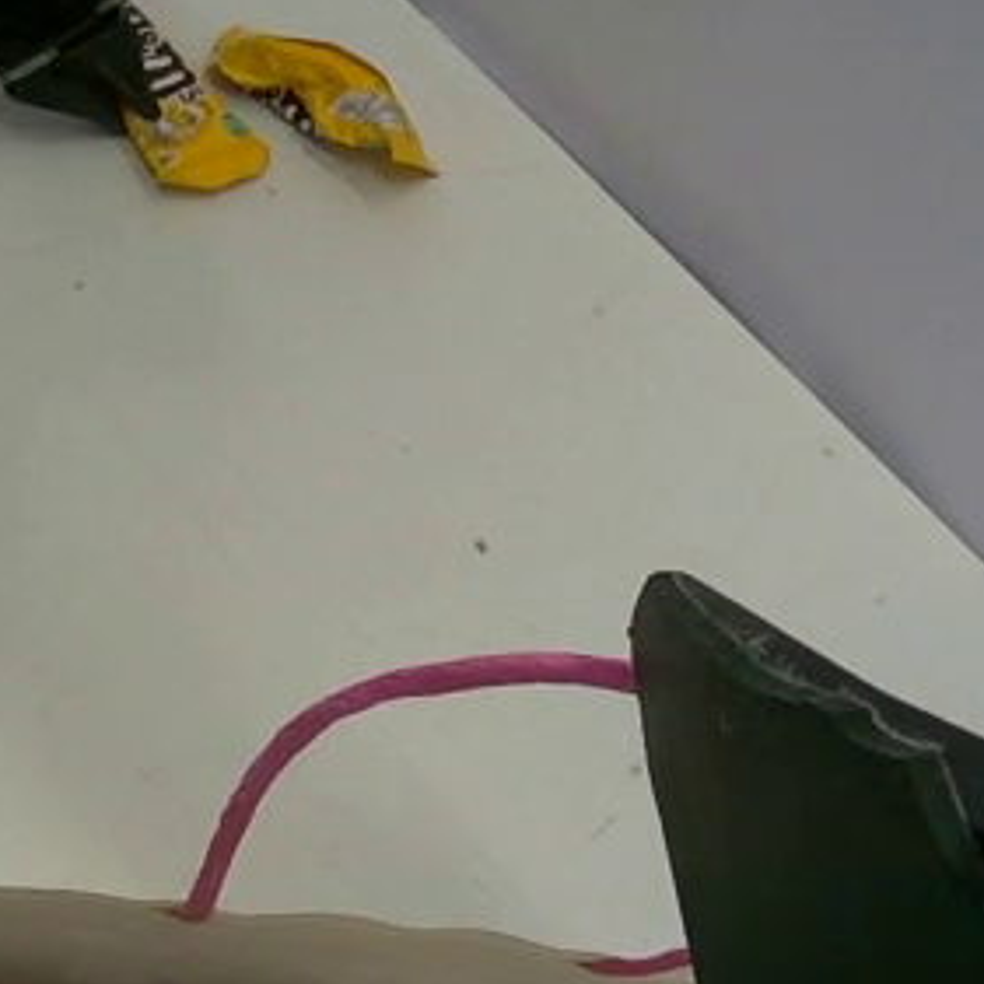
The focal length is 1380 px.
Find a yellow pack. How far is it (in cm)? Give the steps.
Location: (323, 89)
Edges: (219, 39), (419, 139)
Size in pixels = √((419 − 219)² + (139 − 39)²) = 224 px
Physical size ≈ 11.6 cm
Depth = focal length × physical size / size in pixels = 1380 × 11.6 / 224 = 71.5 cm
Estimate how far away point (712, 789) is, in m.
0.12
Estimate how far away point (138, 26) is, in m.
0.65
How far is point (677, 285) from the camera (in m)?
0.72
